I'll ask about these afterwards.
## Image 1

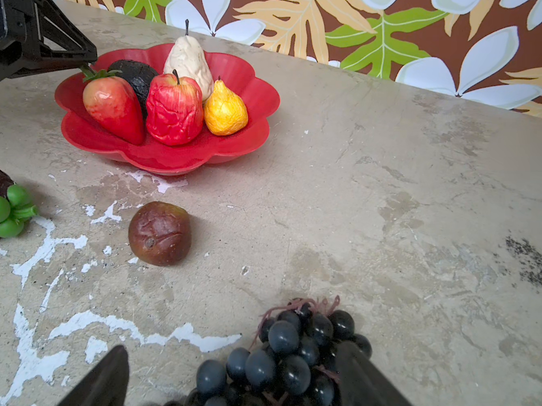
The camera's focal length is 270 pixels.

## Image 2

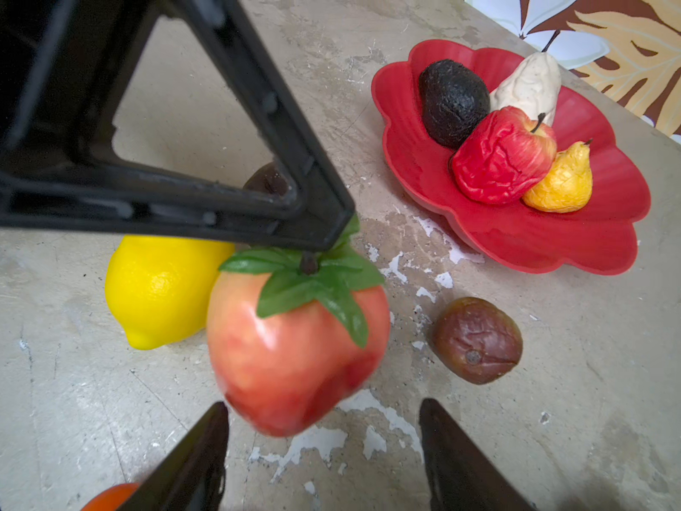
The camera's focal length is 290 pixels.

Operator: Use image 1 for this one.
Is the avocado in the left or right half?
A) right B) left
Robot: B)
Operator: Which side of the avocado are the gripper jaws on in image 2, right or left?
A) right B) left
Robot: B)
